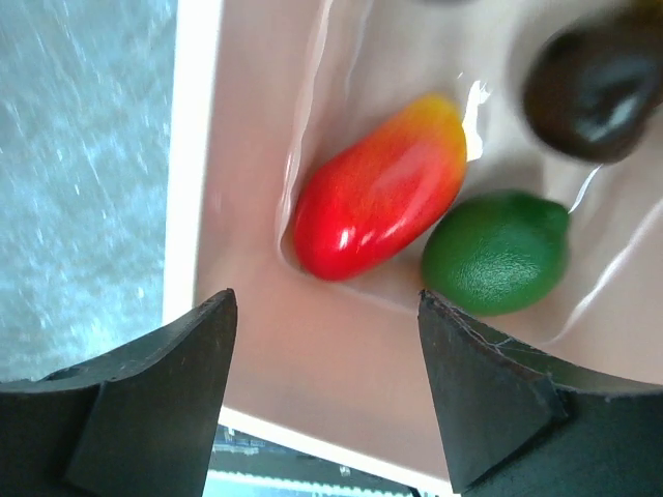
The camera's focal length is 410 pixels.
Must the jaws be moved left so they line up with the red food at (x=378, y=202)?
No.

Depth of the red food at (x=378, y=202) from the viewer? A rough figure will do.
20 cm.

